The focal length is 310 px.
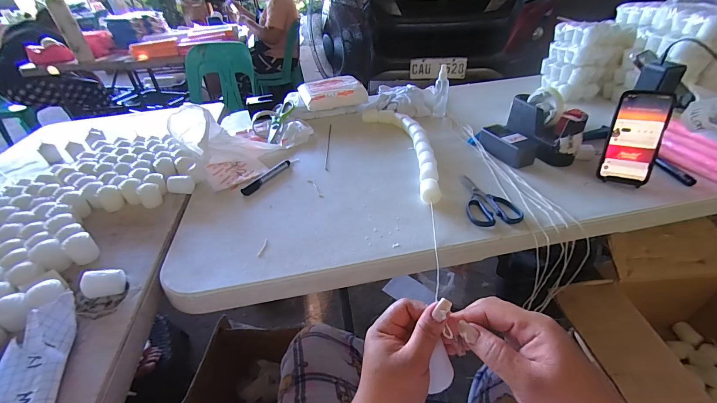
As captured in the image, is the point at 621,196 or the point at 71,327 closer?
the point at 71,327

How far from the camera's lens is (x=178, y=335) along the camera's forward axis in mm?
1181

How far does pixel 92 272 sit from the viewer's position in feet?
1.453

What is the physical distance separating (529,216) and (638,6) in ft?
2.877

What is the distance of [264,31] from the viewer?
8.283 ft

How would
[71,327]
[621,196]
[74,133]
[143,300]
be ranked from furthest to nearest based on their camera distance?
[74,133], [621,196], [143,300], [71,327]

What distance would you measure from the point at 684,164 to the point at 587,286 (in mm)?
331

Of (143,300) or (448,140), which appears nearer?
(143,300)

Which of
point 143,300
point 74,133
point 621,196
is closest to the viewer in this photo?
point 143,300

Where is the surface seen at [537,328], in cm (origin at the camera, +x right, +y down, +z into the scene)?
(12.9, 9.2, 22.1)

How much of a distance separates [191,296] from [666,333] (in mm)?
1018

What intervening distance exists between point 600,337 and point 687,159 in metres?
0.421

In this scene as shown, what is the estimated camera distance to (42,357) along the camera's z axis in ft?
1.196

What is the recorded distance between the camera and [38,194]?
61.7 centimetres

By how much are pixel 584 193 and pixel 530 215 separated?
15.0cm

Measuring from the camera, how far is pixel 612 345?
53.4cm

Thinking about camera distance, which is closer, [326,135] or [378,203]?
[378,203]

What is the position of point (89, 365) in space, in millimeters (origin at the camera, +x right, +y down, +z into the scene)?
(-329, 201, 377)

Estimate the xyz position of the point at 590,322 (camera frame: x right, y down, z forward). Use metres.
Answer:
(0.427, 0.224, 0.569)

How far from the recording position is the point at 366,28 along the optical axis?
5.566 ft

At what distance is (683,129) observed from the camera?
0.624 meters

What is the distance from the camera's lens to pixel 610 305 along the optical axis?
586mm

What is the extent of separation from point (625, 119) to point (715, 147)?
0.177m
